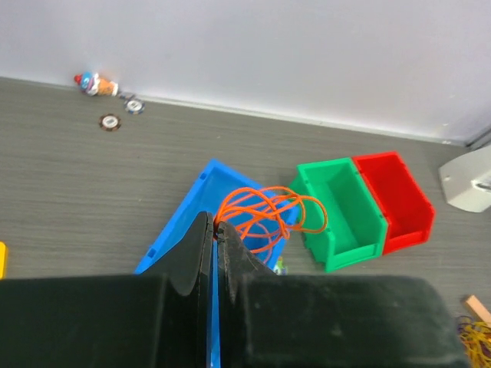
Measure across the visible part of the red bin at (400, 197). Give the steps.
True size ≈ 18.1 cm
Edges: (383, 153), (412, 245)
Apparent size = √((412 - 383)² + (245 - 153)²) = 96 px
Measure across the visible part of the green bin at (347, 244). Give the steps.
True size ≈ 18.1 cm
Edges: (323, 162), (355, 262)
Apparent size = √((355 - 323)² + (262 - 162)²) = 105 px
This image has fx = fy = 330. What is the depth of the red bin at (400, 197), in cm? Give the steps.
Distance = focal length · true size / apparent size = 330 · 18.1 / 96 = 62.2 cm
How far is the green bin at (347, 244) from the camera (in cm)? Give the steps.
Distance = focal length · true size / apparent size = 330 · 18.1 / 105 = 56.9 cm
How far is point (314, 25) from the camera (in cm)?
57.4
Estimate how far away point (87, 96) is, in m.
0.638
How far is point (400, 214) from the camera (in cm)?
65.9
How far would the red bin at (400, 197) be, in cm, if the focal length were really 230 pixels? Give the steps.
Distance = focal length · true size / apparent size = 230 · 18.1 / 96 = 43.4 cm
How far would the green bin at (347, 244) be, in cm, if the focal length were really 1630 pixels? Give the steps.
Distance = focal length · true size / apparent size = 1630 · 18.1 / 105 = 281.0 cm
